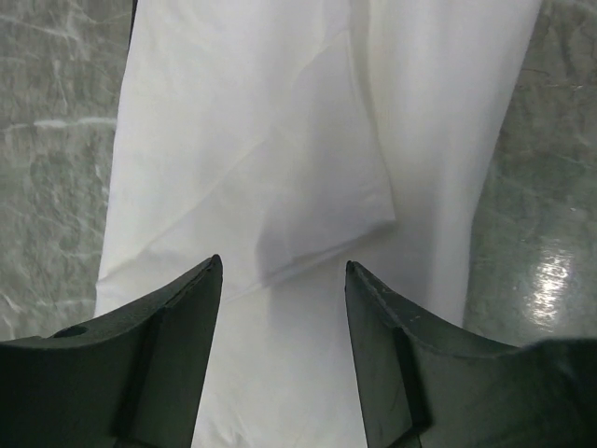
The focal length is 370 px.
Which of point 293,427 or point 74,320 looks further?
point 74,320

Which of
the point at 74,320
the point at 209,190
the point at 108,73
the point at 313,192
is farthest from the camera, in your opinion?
the point at 74,320

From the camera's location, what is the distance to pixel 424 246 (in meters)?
0.167

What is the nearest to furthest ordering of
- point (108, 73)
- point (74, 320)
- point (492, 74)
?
1. point (492, 74)
2. point (108, 73)
3. point (74, 320)

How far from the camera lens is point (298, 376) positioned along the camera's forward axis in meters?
0.201

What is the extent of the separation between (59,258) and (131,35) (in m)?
0.161

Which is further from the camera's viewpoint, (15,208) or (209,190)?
(15,208)

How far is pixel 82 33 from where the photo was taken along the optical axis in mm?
237

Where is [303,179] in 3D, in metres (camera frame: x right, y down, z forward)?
(0.003, -0.024, 0.191)

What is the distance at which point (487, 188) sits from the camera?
0.163m

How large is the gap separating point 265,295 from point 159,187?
91 mm

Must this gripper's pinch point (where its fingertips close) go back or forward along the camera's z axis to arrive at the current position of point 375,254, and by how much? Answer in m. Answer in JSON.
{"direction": "forward", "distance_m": 0.029}

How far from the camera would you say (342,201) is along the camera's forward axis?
18.0 centimetres

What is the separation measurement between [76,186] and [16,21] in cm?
12.7

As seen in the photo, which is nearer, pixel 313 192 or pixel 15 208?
pixel 313 192

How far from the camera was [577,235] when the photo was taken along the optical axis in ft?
0.499

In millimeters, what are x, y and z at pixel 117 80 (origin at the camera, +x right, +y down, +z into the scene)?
(-115, -93, 230)

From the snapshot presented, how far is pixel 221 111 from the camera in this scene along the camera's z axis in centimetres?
20.4

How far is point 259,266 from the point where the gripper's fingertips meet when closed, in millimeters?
57

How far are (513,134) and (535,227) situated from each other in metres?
0.041

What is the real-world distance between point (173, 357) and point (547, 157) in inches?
6.45

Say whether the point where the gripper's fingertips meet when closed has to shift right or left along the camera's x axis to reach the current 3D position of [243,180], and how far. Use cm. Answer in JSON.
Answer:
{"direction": "left", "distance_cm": 2.4}

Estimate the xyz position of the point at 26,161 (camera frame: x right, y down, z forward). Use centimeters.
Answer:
(-19.8, -4.7, 26.4)

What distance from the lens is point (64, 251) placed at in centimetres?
25.7

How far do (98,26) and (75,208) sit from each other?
12.0cm

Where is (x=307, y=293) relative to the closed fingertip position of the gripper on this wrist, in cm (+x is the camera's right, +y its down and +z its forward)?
(1.1, 1.8, 4.6)

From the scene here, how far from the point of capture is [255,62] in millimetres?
195
